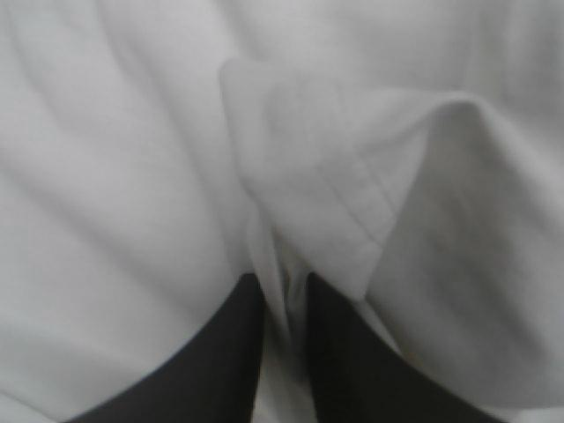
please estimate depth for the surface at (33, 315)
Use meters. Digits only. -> 0.161
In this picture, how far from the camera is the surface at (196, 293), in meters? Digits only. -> 0.139
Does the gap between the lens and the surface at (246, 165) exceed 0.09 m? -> Yes.
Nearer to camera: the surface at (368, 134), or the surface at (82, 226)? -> surface at (368, 134)
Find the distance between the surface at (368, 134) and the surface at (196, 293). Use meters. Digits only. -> 0.074
